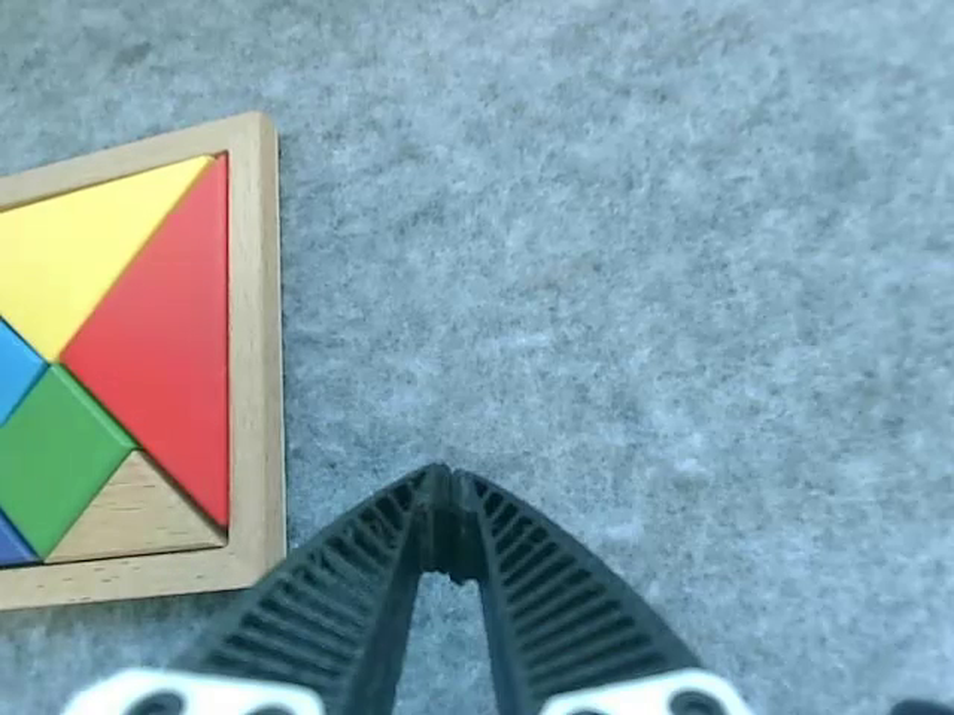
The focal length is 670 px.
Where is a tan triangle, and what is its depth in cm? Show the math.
Position in the image: (137, 517)
Edge pixels: (126, 460), (135, 555)
Size in pixels = √((135 - 126)² + (555 - 460)²) = 95 px
Real size ≈ 2.2 cm
Depth = focal length × real size / size in pixels = 670 × 2.2 / 95 = 15.5 cm
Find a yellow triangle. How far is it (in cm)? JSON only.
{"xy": [67, 245], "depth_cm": 18.1}
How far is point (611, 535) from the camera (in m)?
0.139
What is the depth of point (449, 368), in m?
0.157
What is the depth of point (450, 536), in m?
0.119
